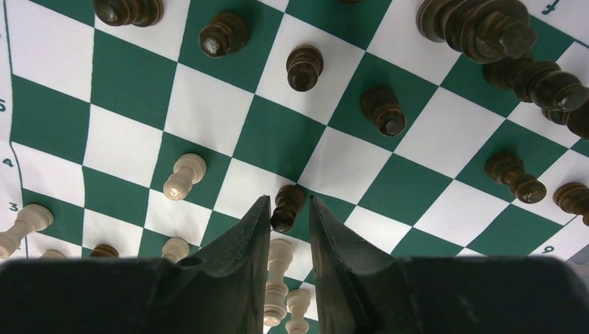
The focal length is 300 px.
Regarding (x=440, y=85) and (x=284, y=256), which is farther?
(x=284, y=256)

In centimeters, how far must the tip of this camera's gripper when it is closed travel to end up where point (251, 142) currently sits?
3.6

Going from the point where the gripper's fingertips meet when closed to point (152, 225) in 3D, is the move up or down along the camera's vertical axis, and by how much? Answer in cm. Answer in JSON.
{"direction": "down", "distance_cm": 1.9}

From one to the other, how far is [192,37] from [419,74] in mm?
99

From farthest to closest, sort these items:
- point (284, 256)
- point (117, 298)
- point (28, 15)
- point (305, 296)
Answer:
1. point (305, 296)
2. point (284, 256)
3. point (28, 15)
4. point (117, 298)

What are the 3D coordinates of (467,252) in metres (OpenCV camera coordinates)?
(0.106, 0.052, 0.182)

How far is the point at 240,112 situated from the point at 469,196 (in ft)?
0.423

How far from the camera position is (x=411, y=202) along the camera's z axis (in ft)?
0.543

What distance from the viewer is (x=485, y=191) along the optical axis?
0.520ft

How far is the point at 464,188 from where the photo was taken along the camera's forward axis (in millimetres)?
158

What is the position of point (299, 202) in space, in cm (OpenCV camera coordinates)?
(0.3, 1.9, 15.8)

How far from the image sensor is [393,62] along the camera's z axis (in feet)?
0.419

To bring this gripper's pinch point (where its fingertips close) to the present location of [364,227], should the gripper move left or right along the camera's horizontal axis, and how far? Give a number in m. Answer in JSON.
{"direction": "right", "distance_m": 0.044}

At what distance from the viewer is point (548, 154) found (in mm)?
145

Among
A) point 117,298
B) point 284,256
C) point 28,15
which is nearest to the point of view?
point 117,298

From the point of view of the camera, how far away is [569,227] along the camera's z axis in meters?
0.167

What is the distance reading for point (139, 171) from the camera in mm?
165

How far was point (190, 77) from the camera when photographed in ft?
0.450

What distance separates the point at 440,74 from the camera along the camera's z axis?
5.08 inches

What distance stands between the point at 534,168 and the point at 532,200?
0.102 feet

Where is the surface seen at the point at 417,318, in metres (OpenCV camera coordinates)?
(0.013, 0.016, 0.032)

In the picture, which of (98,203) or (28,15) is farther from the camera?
(98,203)

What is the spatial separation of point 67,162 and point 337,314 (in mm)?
172

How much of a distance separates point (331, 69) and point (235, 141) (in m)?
0.059

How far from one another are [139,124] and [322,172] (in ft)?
0.317

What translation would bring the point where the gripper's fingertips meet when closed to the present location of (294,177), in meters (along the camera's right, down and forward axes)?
(0.003, -0.013, 0.011)

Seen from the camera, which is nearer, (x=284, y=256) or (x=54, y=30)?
(x=54, y=30)
